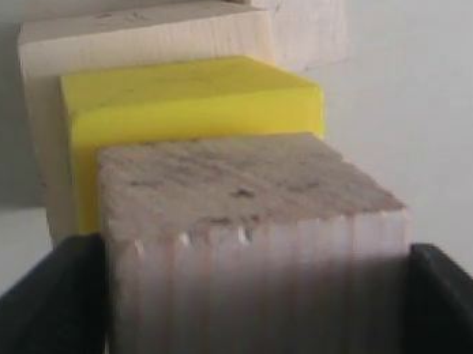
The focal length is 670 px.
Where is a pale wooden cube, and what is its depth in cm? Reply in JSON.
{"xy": [258, 251], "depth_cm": 10.5}
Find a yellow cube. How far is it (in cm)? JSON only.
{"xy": [221, 97], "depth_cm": 15.6}
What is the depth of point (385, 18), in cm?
31.6
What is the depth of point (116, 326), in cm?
10.2
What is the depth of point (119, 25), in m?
0.220
